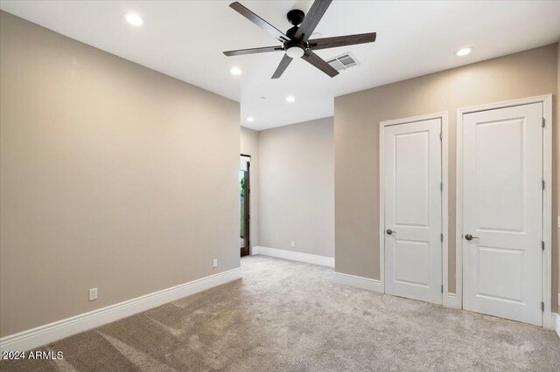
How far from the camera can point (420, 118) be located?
3.61 meters

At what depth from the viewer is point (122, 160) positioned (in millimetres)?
3172

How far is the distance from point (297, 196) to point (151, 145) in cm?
332

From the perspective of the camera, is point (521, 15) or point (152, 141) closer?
point (521, 15)

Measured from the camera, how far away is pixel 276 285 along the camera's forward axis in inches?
168

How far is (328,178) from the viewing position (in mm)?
5559

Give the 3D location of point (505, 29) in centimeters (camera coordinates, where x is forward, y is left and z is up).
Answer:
(260, -215, 150)

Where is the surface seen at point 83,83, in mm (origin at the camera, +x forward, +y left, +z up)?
(2873, 2071, 1084)

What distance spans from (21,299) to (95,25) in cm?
261

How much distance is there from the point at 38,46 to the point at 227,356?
3.35 meters

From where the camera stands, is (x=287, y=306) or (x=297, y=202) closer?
(x=287, y=306)

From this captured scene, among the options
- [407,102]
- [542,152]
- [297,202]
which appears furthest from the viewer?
[297,202]

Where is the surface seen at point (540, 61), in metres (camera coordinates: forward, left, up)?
(2.93, -2.79, 1.34)

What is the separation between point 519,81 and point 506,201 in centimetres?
134

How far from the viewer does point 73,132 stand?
2.79m

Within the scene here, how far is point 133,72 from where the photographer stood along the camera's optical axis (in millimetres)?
3287

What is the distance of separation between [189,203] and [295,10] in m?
2.75

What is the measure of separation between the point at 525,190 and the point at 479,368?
6.31 feet

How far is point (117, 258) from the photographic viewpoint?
122 inches

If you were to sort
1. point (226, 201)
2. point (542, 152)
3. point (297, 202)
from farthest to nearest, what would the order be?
point (297, 202) > point (226, 201) > point (542, 152)

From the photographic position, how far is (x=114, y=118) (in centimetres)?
311

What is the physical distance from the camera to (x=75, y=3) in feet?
7.48
